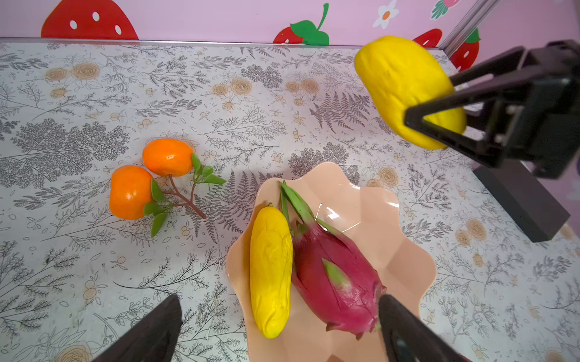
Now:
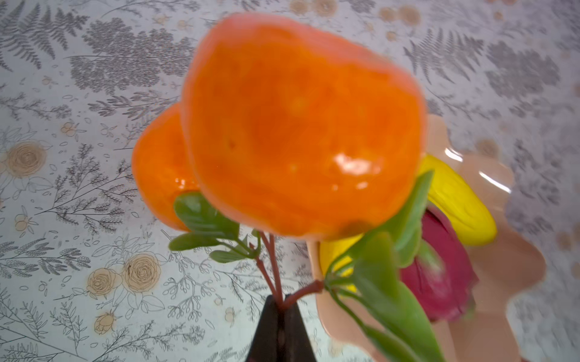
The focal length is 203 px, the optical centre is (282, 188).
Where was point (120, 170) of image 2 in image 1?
[48, 260]
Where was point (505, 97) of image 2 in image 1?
[393, 134]
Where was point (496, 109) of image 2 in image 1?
[388, 144]
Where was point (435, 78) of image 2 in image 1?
[338, 128]
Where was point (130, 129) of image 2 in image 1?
[60, 217]
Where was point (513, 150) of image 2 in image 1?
[408, 173]
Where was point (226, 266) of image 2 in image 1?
hidden
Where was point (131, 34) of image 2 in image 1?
[63, 131]
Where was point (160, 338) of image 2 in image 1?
out of view
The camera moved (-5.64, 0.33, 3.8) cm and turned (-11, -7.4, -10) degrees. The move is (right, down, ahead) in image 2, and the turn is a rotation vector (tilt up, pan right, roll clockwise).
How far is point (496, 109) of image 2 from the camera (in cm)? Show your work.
Same point in image 1: (388, 144)
Lens distortion: small
Without the rotation = (388, 144) rotated by (11, 7.4, 10) degrees = (442, 120)
Disparity in x = 442 - 496 = -54 px
Pixels from centre = 442 - 282 = 160 px
Depth = (focal length · move right - pixels from centre · move ahead) / disparity = (203 · (-5.64) - 160 · 3.8) / (-54) = (-1144.92 - 608) / (-54) = -1752.92 / (-54) = 32.5 cm
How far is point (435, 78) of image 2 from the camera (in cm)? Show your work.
Same point in image 1: (338, 128)
Lens distortion: small, but non-square pixels can throw off triangulation
Estimated depth ≈ 31.5 cm
